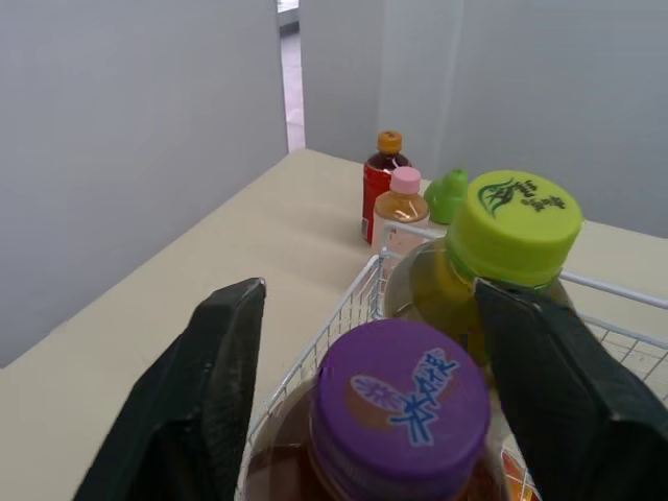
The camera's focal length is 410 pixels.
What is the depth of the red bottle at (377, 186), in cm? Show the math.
Real size ≈ 11.7 cm
Edges: (362, 220), (401, 136)
Apparent size = √((401 − 362)² + (220 − 136)²) = 93 px
Depth = focal length × real size ÷ apparent size = 410 × 11.7 ÷ 93 = 51.6 cm
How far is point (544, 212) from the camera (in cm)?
9.6
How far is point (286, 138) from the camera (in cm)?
84.9
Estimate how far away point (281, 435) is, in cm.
9.2
